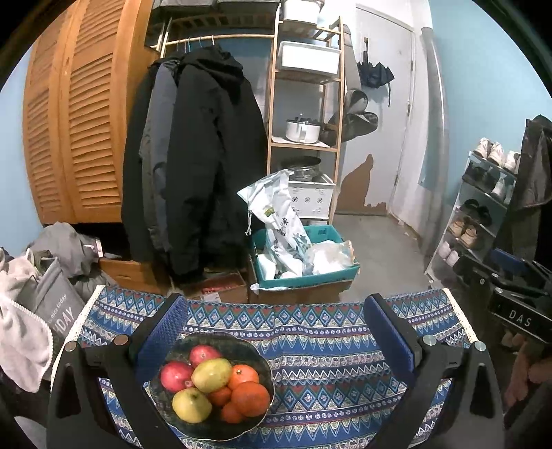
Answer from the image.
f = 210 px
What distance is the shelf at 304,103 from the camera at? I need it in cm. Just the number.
93.8
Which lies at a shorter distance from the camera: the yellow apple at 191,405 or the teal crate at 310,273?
yellow apple
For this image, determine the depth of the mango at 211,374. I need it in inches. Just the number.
10.9
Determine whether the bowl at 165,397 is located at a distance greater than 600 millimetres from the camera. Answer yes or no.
no
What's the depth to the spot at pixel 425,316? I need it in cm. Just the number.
47.9
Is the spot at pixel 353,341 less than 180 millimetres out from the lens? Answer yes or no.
no
